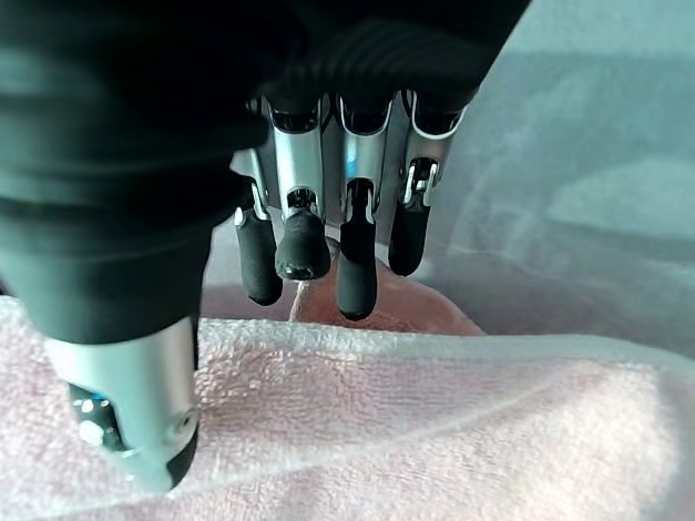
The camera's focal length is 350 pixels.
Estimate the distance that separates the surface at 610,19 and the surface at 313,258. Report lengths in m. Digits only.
0.153

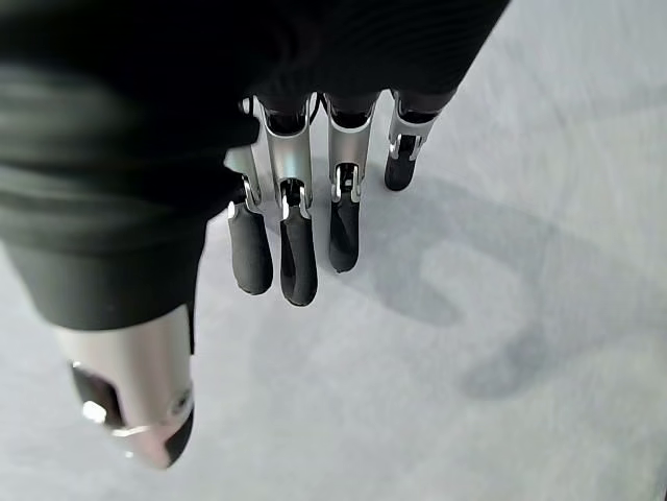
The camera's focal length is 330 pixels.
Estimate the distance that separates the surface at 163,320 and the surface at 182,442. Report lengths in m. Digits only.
0.041

